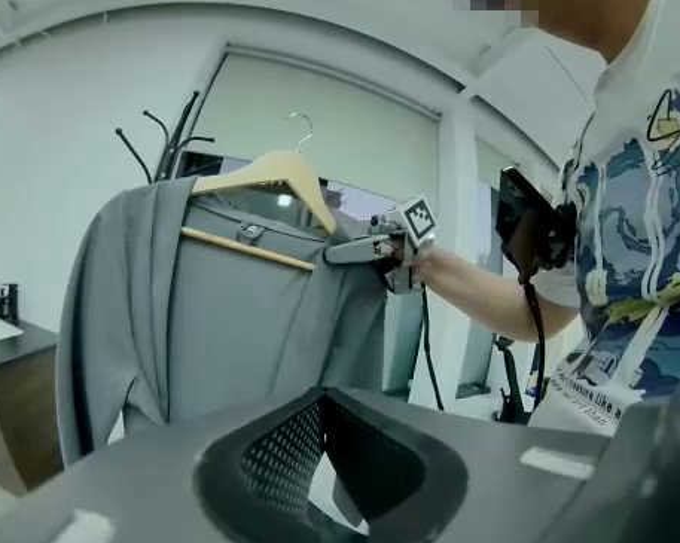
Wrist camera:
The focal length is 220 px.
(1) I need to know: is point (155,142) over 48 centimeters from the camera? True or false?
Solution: true
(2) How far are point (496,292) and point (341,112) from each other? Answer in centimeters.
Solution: I get 129 centimeters.
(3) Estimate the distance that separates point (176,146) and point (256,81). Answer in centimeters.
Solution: Estimated: 81 centimeters.
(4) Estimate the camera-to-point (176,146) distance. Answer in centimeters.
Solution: Point (176,146) sits about 59 centimeters away.
